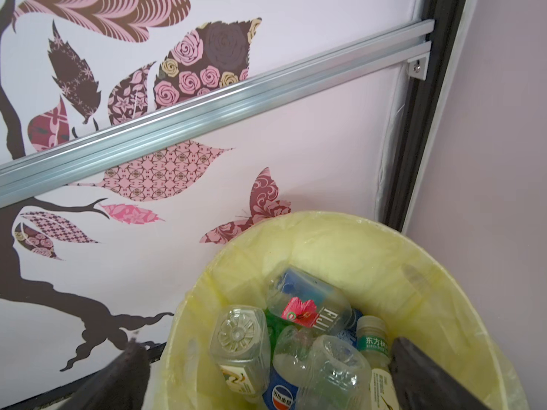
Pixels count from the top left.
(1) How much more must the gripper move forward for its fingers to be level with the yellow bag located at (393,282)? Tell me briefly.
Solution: 164 mm.
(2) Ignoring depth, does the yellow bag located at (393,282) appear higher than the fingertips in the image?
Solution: Yes.
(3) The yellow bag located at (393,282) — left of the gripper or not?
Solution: no
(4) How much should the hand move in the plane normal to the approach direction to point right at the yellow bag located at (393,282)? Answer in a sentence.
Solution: The gripper should go 151 mm to the right and 117 mm down.
